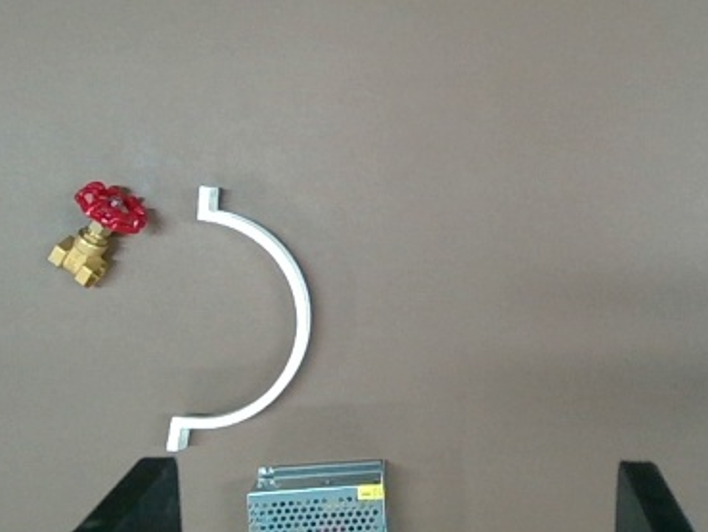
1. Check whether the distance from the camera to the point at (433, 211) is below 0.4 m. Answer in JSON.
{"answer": false}
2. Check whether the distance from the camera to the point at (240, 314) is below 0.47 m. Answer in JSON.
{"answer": false}
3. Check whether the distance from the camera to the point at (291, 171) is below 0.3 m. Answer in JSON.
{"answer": false}
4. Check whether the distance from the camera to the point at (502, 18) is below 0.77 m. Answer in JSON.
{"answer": true}
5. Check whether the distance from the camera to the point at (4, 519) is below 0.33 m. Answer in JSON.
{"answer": false}
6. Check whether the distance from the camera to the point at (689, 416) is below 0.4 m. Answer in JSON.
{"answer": false}
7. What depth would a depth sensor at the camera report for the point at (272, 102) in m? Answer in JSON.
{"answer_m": 0.577}
